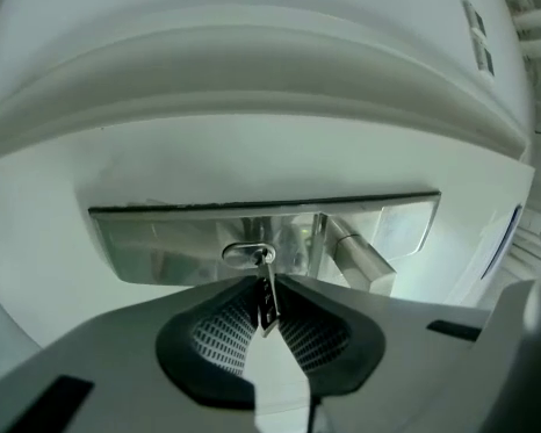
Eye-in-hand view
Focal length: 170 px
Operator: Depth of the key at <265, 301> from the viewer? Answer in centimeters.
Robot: Approx. 10.9 cm.
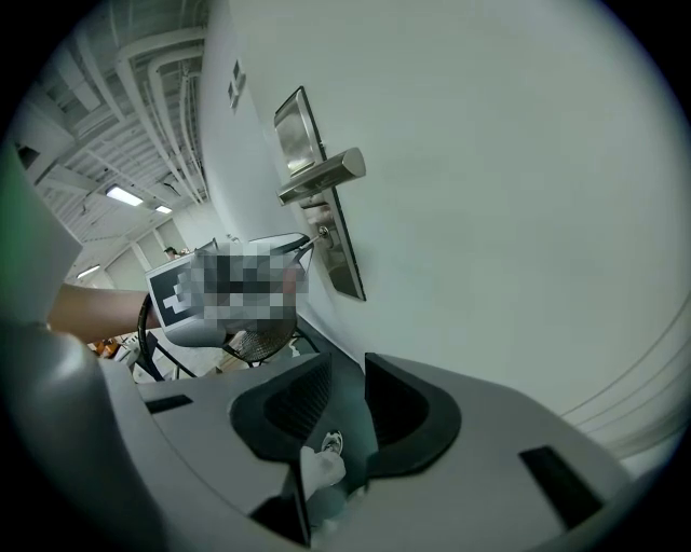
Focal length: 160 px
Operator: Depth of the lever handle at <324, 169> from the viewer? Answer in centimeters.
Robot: Approx. 10.8 cm.
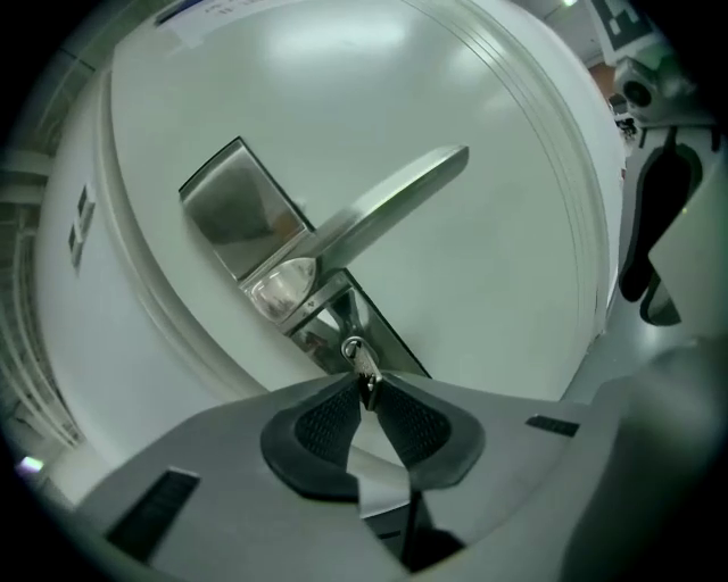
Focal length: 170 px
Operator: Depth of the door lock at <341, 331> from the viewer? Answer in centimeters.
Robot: Approx. 13.1 cm.
